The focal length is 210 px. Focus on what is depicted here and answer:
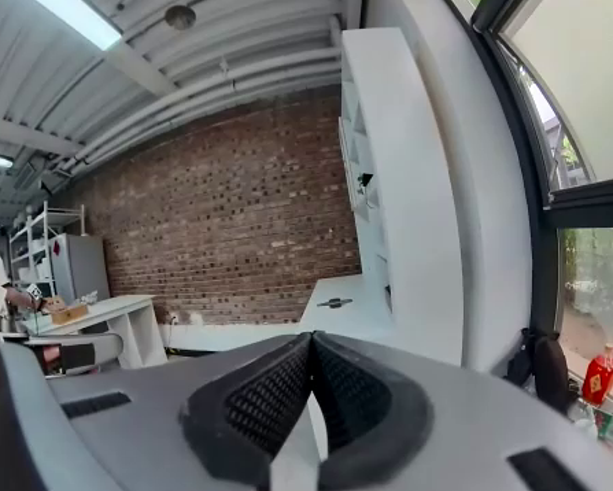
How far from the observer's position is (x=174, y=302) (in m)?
1.989

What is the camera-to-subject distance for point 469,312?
2.087 ft

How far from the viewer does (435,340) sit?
1.981 ft

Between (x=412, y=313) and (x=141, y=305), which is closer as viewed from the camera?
(x=412, y=313)

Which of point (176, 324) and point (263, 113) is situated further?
point (176, 324)

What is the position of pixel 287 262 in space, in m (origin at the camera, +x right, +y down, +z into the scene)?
(-0.167, 0.150, 1.793)

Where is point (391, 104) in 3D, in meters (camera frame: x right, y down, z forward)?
(0.283, -0.469, 0.573)

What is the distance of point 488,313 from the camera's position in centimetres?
55.8

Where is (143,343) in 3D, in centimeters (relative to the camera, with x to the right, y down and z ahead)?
(-171.7, 105.3, 178.5)

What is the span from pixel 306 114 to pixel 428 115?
1419 mm

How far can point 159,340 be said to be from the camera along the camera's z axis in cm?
183.1

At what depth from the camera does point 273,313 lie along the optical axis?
184.3 centimetres

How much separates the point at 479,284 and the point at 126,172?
327.9cm

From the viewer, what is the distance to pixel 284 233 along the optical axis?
1.779m

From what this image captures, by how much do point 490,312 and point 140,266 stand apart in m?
2.915

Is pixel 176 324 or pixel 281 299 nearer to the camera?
pixel 281 299

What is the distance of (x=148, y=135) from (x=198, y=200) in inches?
42.47

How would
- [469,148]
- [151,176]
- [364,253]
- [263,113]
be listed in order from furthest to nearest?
[151,176], [263,113], [364,253], [469,148]

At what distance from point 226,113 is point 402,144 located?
1921mm

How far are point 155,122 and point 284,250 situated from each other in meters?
1.866

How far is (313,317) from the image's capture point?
34.87 inches

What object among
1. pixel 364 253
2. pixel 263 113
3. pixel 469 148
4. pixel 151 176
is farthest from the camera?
pixel 151 176

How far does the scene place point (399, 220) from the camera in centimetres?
59.7
